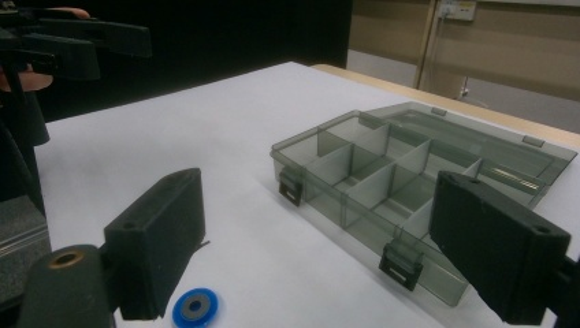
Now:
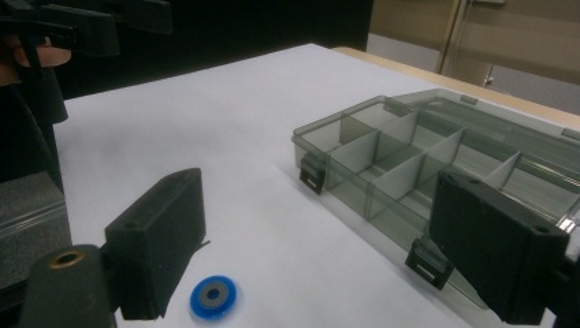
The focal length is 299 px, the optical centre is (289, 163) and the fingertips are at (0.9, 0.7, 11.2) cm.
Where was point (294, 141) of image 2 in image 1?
[273, 156]
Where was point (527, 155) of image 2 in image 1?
[488, 161]
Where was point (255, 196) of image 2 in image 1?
[236, 210]
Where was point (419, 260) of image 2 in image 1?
[391, 264]
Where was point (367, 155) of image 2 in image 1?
[343, 166]
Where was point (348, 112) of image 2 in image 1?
[323, 127]
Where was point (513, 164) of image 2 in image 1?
[477, 170]
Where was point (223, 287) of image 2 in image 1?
[205, 299]
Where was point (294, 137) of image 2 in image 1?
[273, 152]
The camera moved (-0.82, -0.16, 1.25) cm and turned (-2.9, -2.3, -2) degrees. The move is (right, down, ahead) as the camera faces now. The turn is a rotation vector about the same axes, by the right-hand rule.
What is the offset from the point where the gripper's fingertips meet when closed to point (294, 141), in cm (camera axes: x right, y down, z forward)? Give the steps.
Same point in image 1: (273, 156)
Lens distortion: small
Without the rotation = (273, 156) rotated by (2.9, 2.3, 2) degrees = (286, 141)
Disparity in x = 286 - 294 = -8 px, too small to triangulate
Estimated depth ≈ 27.6 cm
Right of the camera = (x - centre x) × depth / focal length = (294 - 289) × 27.6 / 299 = 0.5 cm
Down from the camera = (y - centre y) × depth / focal length = (141 - 163) × 27.6 / 299 = -2.0 cm
From the fingertips = (right, down, depth) - fingertips = (0.5, -2.0, 27.6) - (0.9, 0.7, 11.2) = (-0.4, -2.7, 16.4) cm
Between the fingers? no
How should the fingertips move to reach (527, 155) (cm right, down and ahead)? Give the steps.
Same point in image 1: (488, 161)
Lens distortion: small
Without the rotation = (488, 161) rotated by (2.9, 2.3, 2) degrees = (506, 153)
Disparity in x = 506 - 527 = -21 px
Pixels from centre = 506 - 289 = 217 px
Depth = (focal length × move right - pixels from centre × move ahead) / disparity = (299 × (-0.82) - 217 × 1.25) / (-21) = (-245.18 - 271.25) / (-21) = -516.43 / (-21) = 24.6 cm
Right of the camera ≈ 19.8 cm
Down from the camera ≈ -0.7 cm
From the fingertips = (right, down, depth) - fingertips = (19.8, -0.7, 24.6) - (0.9, 0.7, 11.2) = (18.9, -1.4, 13.4) cm
Between the fingers? no
